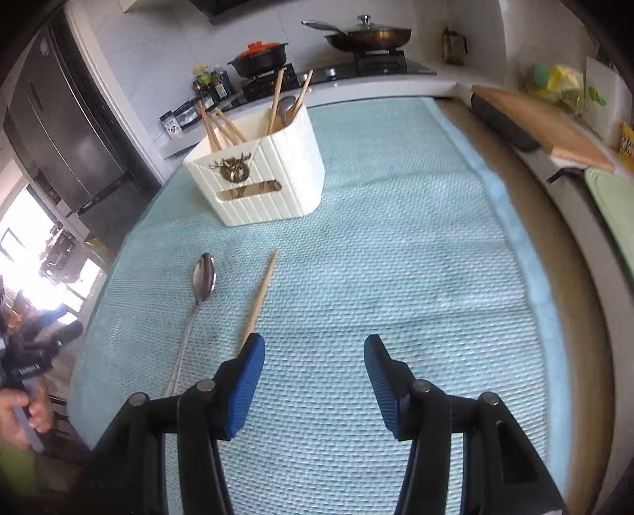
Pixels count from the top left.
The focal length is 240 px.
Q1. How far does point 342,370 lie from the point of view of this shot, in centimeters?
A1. 20.1 cm

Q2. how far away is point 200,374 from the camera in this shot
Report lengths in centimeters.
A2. 23.0 cm

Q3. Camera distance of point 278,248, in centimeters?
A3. 30.4 cm

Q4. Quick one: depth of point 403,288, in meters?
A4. 0.229 m

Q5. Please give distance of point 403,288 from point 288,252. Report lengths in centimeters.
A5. 14.4 cm

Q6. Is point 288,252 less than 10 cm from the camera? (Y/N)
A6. N

